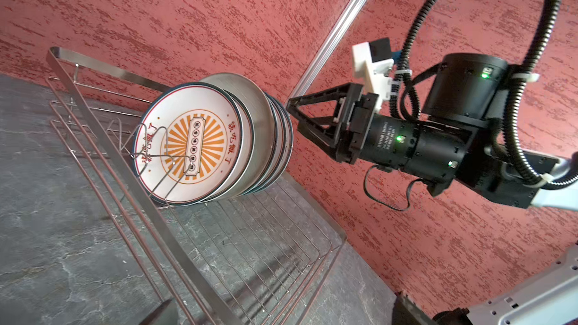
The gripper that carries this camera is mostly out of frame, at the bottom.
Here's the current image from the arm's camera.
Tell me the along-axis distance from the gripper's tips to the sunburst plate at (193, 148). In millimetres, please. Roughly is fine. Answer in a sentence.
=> Ignoring sideways offset, the sunburst plate at (193, 148) is ahead of the fingertips along the gripper's axis by 258 mm.
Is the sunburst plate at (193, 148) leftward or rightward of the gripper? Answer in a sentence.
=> Measured against the claw, the sunburst plate at (193, 148) lies left.
